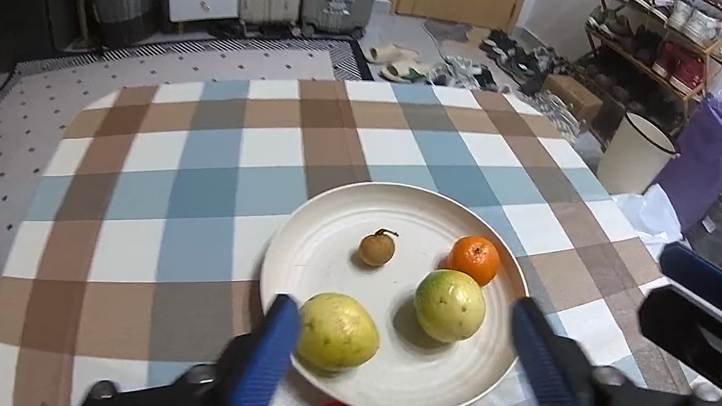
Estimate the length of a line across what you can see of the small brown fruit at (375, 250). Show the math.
Real span ≈ 3.6 cm
Edges: (372, 266), (381, 229)
Apparent span = √((381 - 372)² + (266 - 229)²) = 38 px
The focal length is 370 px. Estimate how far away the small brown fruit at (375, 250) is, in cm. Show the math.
Depth = focal length × real span / apparent span = 370 × 3.6 / 38 = 35.1 cm
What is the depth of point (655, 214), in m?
1.387
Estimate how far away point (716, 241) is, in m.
1.329
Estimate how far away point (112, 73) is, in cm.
142.9
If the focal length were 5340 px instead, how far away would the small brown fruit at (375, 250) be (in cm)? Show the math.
Depth = focal length × real span / apparent span = 5340 × 3.6 / 38 = 505.9 cm
